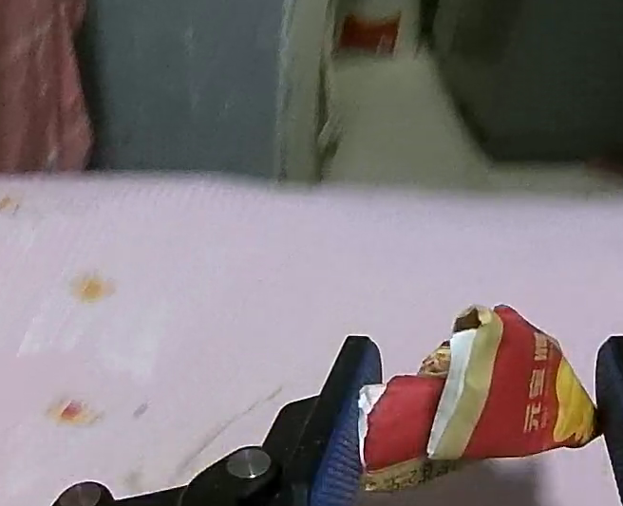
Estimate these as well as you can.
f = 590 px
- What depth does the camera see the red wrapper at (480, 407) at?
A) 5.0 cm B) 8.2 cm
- B) 8.2 cm
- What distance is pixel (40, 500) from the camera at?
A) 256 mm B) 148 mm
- B) 148 mm
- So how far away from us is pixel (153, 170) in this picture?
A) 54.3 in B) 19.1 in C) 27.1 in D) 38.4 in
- C) 27.1 in
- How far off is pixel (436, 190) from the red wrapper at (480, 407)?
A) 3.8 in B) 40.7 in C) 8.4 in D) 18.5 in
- B) 40.7 in
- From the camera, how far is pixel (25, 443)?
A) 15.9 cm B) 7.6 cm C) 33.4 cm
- A) 15.9 cm
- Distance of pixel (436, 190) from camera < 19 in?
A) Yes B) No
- B) No
